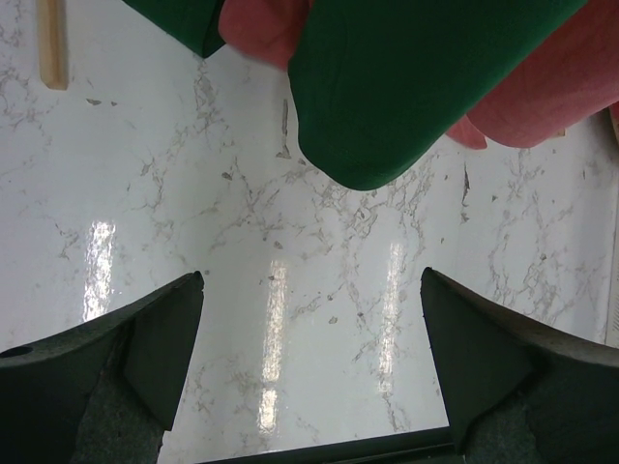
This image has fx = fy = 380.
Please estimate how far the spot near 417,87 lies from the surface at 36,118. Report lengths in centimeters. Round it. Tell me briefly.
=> About 31 cm, straight-line.
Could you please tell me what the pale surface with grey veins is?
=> It is a glossy white tabletop or similar flat surface with a marble pattern.
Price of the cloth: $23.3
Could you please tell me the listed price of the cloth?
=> The listed price of the cloth is $23.3.
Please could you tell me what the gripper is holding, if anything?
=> Nothing; it looks empty.
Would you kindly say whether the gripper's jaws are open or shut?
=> The gripper's jaws are open, with a clear gap between them.
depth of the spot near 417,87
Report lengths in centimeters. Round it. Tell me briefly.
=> Looks like 16 cm.
